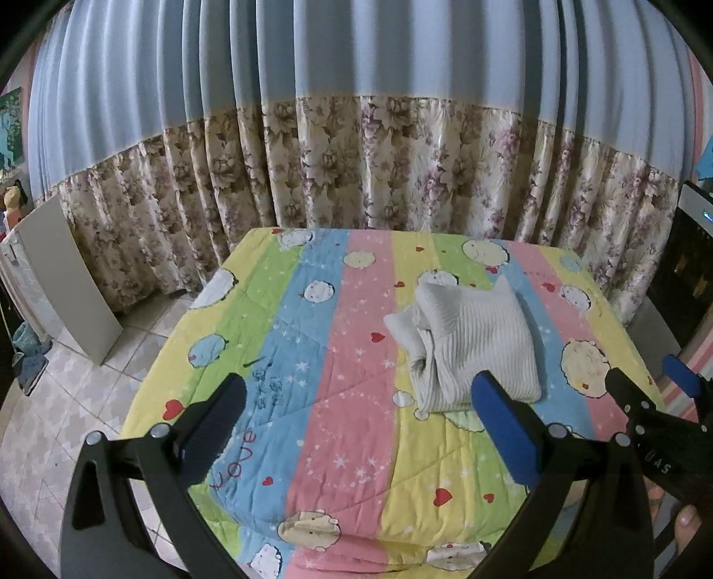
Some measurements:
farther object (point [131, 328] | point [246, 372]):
Point [131, 328]
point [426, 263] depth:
63 centimeters
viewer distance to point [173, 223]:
108 centimeters
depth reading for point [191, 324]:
48 centimeters
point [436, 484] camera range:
26 centimeters
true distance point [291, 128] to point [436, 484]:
102 centimeters
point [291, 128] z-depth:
81 centimeters
